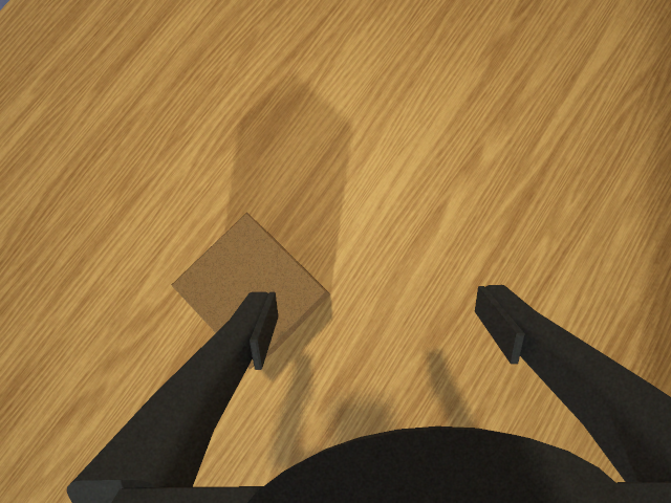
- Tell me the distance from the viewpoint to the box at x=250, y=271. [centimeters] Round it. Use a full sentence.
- The box at x=250, y=271 is at a depth of 18 cm.
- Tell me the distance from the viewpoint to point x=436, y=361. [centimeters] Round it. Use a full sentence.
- Point x=436, y=361 is at a depth of 23 cm.
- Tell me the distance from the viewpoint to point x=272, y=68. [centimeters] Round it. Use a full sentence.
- Point x=272, y=68 is at a depth of 27 cm.
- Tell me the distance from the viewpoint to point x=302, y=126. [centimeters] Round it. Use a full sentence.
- Point x=302, y=126 is at a depth of 26 cm.
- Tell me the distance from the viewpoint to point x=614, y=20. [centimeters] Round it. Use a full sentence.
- Point x=614, y=20 is at a depth of 27 cm.
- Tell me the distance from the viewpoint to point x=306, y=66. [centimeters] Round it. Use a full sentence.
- Point x=306, y=66 is at a depth of 27 cm.
